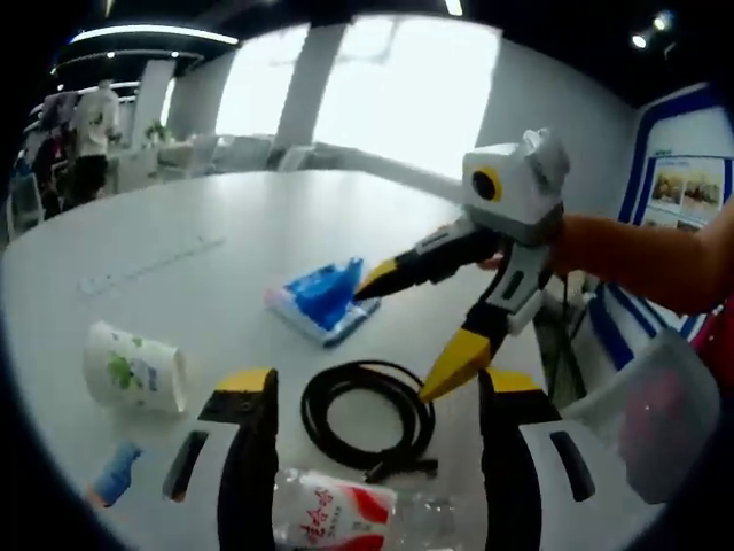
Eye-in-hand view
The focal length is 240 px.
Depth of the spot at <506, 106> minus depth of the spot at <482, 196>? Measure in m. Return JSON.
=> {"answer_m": 1.416}
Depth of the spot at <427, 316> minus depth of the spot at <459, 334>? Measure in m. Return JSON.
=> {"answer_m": 0.216}
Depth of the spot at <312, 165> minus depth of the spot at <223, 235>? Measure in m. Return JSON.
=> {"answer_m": 1.780}
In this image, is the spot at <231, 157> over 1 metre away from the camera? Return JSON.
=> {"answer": true}
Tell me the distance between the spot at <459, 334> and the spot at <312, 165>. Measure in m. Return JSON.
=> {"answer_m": 2.394}
